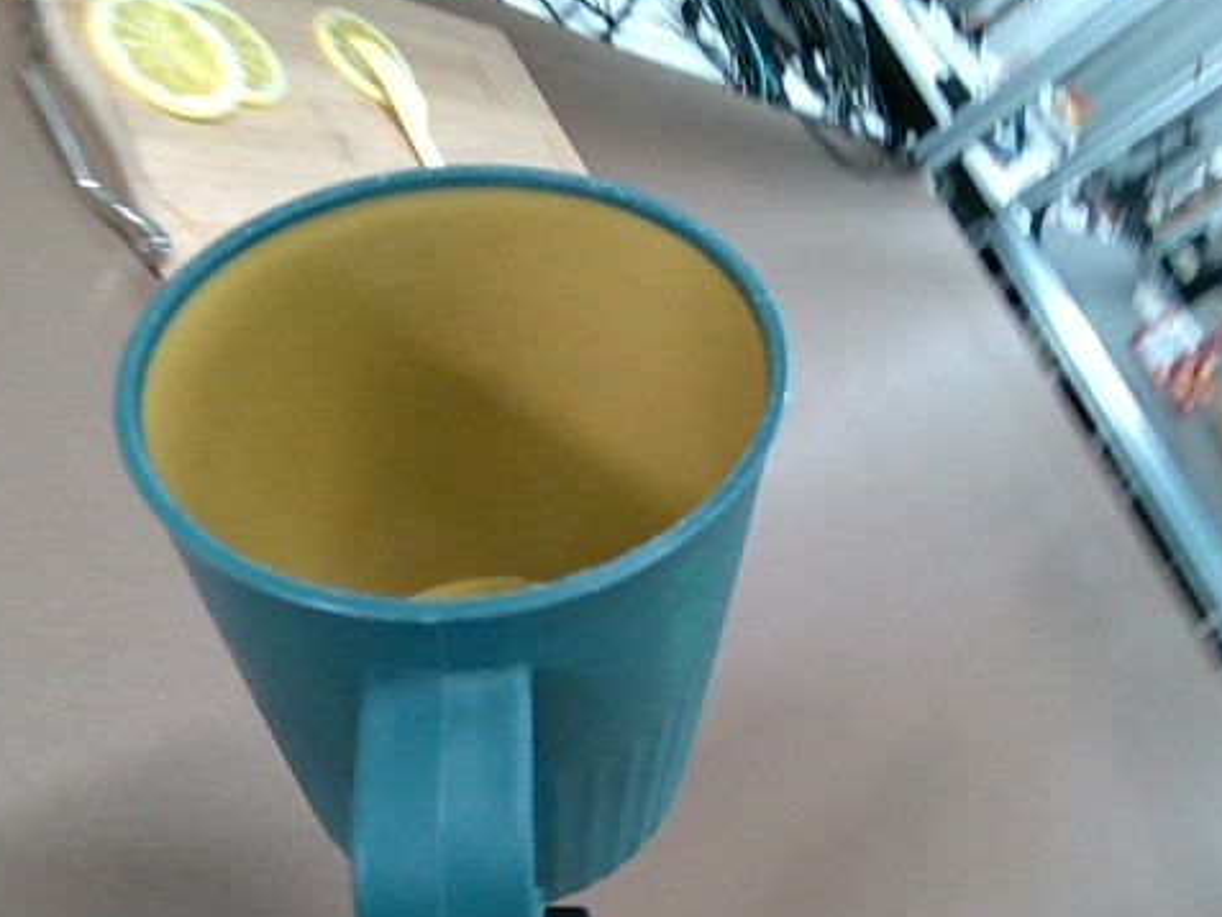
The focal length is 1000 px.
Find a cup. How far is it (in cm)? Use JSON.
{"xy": [449, 416], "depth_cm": 17.6}
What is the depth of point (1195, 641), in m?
1.311
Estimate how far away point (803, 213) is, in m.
0.955
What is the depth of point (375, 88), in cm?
48.7
